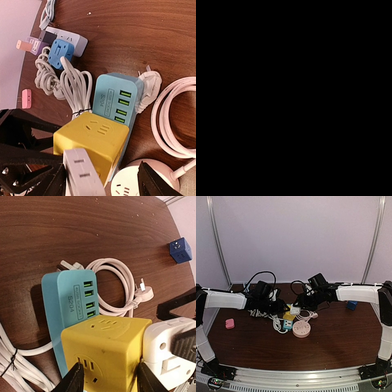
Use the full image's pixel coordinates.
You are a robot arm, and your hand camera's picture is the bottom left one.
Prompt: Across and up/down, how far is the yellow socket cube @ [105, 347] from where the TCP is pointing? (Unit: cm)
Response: left 0.3 centimeters and up 2.6 centimeters

